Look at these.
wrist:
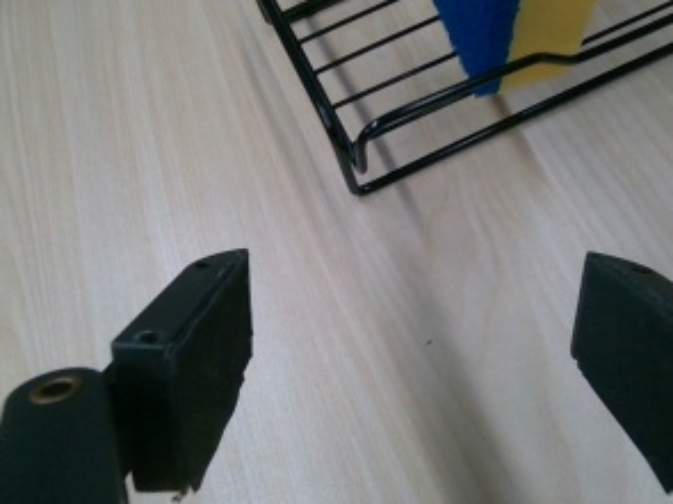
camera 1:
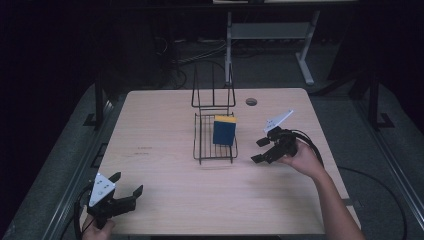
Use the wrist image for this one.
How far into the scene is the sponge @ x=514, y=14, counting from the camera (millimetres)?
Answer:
approximately 131 millimetres
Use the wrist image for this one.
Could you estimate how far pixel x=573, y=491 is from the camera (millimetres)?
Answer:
approximately 145 millimetres
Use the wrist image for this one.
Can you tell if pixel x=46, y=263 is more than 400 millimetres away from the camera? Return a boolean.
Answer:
false
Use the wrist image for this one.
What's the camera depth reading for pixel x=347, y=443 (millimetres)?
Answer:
approximately 163 millimetres
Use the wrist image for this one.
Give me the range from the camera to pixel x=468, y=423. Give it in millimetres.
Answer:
approximately 158 millimetres
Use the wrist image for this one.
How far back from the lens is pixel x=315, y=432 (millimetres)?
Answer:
approximately 167 millimetres
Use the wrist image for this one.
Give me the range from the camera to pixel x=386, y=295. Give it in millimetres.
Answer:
approximately 179 millimetres
